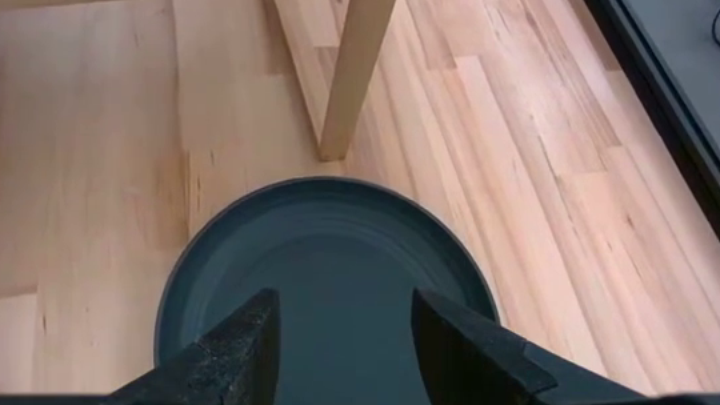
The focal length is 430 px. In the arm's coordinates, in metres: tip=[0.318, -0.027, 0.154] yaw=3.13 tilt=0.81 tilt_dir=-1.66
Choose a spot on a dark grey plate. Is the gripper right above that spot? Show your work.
Dark grey plate: pixel (327, 253)
Going straight down, the gripper lands at: (304, 377)
Gap right in the image ≈ 0.013 m
Gap up in the image ≈ 0.074 m
Image right, in the arm's axes = (cos(yaw), sin(yaw)) = (cos(3.13), sin(3.13)) = (-1.000, 0.012)
Image up, in the arm's axes = (-sin(yaw), cos(yaw)) = (-0.012, -1.000)
Move = gap right * image right + gap up * image up = 0.013 * (-1.000, 0.012) + 0.074 * (-0.012, -1.000) = (-0.014, -0.074) m
Goal = tip + move = (0.318, -0.027) + (-0.014, -0.074) = (0.304, -0.101) m
Distance to move = sqrt((-0.014)^2 + (-0.074)^2) = 0.075 m
Lined up (within 0.02 m)? 0.075 >= 0.02, so no
